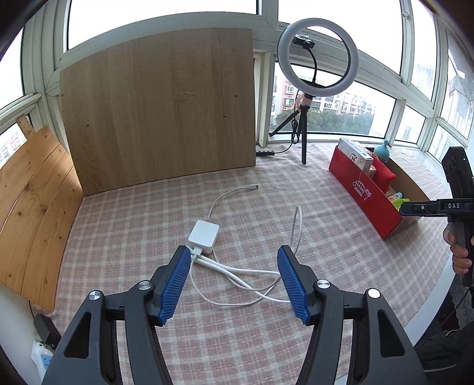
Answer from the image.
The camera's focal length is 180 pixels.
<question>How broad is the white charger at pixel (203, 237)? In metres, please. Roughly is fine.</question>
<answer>0.05 m</answer>
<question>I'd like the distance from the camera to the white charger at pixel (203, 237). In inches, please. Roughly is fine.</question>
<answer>13 in</answer>
